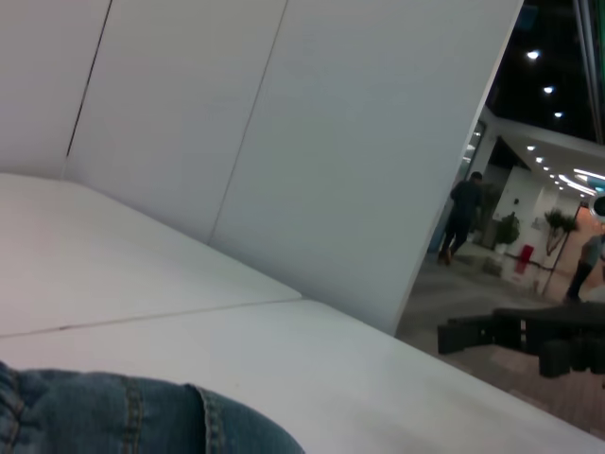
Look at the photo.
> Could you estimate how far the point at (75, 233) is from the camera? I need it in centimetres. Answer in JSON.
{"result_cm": 83.8}
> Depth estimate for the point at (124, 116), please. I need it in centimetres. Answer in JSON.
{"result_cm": 115.3}
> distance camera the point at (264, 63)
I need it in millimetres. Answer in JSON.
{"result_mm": 1033}
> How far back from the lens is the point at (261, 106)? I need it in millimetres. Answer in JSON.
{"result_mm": 1033}
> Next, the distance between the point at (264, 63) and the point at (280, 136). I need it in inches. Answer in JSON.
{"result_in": 5.4}
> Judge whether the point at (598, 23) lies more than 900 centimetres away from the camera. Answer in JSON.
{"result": false}
